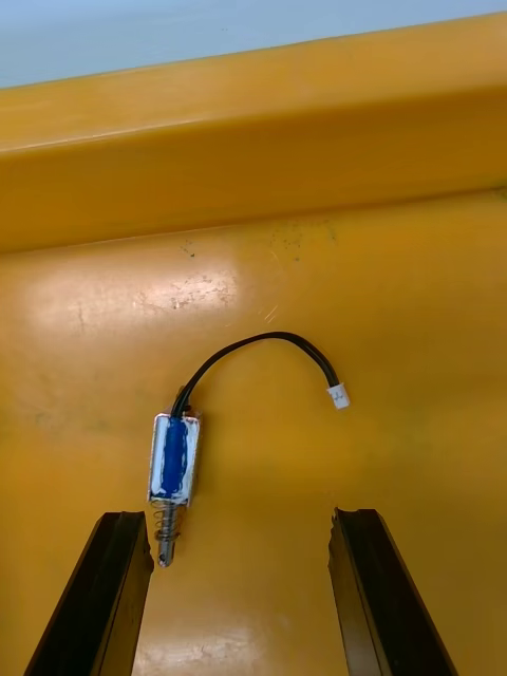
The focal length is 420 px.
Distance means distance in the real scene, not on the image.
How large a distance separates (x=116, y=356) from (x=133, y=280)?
0.095 feet

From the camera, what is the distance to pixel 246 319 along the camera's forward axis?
152mm

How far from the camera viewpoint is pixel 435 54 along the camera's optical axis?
0.09m

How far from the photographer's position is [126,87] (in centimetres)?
9.0

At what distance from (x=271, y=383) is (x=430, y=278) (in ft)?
0.22

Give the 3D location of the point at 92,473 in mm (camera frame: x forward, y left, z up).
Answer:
(155, 57, -55)

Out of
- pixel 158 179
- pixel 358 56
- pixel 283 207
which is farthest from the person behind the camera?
pixel 283 207

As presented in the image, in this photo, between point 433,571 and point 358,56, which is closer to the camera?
point 358,56

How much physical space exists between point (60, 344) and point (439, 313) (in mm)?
140

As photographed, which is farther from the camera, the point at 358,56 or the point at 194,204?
the point at 194,204

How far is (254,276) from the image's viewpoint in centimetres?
15.2

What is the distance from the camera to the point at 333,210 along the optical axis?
149 millimetres

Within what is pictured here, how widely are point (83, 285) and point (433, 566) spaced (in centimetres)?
16.4

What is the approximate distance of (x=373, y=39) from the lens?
8.8cm

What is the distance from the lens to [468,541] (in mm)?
146

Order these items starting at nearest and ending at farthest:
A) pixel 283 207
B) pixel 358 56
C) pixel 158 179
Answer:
pixel 358 56, pixel 158 179, pixel 283 207

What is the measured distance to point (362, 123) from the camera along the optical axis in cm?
9.6

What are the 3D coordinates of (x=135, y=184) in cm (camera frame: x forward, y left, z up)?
(11.3, 2.9, 3.9)

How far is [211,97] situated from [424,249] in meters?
0.10

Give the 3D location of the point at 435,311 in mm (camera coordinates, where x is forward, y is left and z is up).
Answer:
(148, -69, 6)

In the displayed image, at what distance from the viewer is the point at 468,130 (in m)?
0.10

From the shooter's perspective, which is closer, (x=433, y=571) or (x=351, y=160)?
(x=351, y=160)

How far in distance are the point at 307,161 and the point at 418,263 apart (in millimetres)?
63
